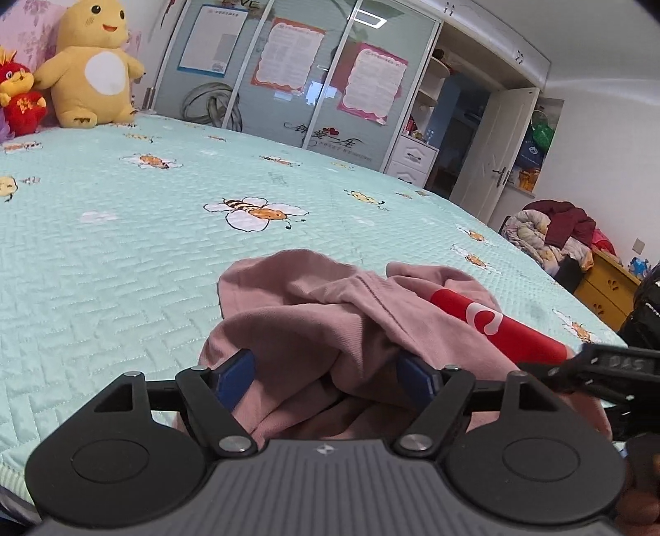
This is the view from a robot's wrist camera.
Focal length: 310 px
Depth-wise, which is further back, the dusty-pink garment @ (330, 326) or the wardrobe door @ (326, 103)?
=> the wardrobe door
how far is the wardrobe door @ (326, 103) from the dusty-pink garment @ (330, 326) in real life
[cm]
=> 245.7 cm
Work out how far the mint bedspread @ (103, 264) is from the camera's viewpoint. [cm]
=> 23.2 cm
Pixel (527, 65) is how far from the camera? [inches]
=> 75.3 in
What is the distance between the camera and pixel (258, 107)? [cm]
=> 210.5 cm
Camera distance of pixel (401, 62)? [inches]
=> 78.1 in
